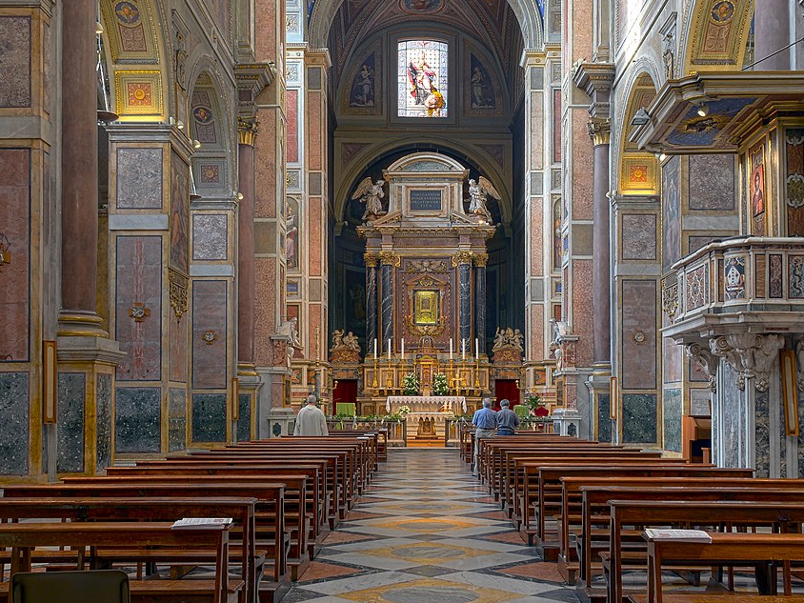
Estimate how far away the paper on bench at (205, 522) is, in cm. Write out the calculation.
Edge pixels: (174, 522), (232, 522)
Physical size ≈ 25.4 cm
Size in pixels = 232 − 174 = 58 px
Focal length ≈ 1260 px
Depth = focal length × physical size ÷ size in pixels = 1260 × 25.4 ÷ 58 = 551.8 cm
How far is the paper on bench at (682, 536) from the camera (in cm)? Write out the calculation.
Edge pixels: (644, 533), (710, 536)
Physical size ≈ 28.3 cm
Size in pixels = √((710 − 644)² + (536 − 533)²) = 66 px
Depth = focal length × physical size ÷ size in pixels = 1260 × 28.3 ÷ 66 = 540.3 cm
